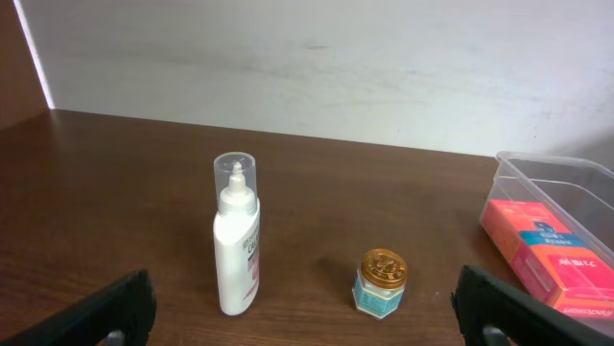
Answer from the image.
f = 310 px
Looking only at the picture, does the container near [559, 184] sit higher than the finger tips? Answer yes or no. yes
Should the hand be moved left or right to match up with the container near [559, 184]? right
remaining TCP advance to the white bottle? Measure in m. ~0.118 meters
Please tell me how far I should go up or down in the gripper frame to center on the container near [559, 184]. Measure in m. down 0.114 meters
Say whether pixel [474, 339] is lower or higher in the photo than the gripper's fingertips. lower
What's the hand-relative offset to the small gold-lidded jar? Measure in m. right 0.060 meters / down 0.132 meters / forward 0.123 meters
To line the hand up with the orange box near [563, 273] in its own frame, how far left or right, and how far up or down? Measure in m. right 0.239 meters / down 0.139 meters
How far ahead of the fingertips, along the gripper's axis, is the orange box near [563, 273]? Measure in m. ~0.148 meters
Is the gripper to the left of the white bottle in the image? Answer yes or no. no
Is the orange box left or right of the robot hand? right
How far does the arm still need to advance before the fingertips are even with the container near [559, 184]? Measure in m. ~0.281 meters
